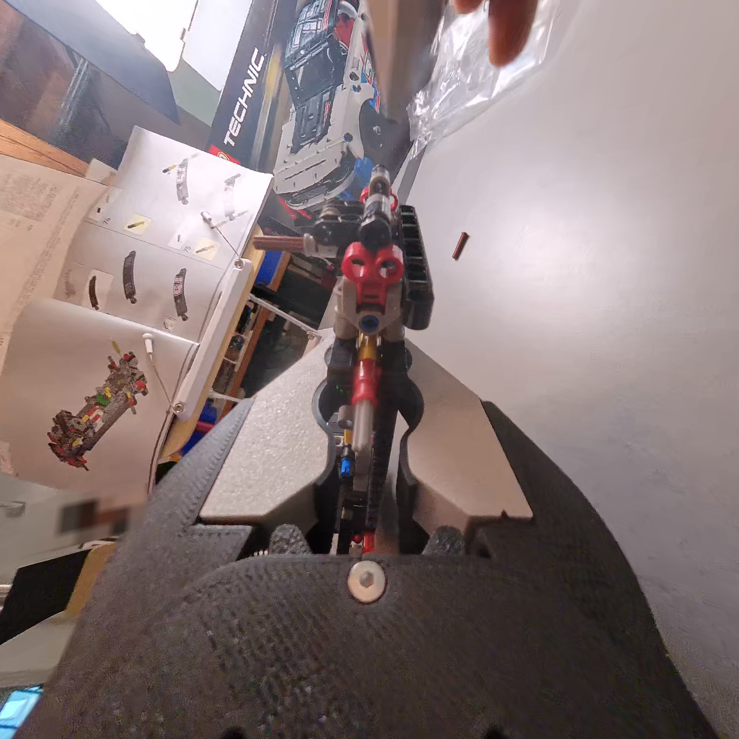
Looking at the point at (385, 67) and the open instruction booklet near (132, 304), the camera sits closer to the point at (385, 67).
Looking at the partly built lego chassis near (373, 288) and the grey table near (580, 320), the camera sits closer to the partly built lego chassis.
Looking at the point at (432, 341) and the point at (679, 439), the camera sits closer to the point at (679, 439).
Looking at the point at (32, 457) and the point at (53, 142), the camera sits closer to the point at (32, 457).
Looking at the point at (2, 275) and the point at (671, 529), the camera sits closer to the point at (671, 529).
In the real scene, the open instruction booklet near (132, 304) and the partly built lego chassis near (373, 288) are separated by 0.42 m, point to point.
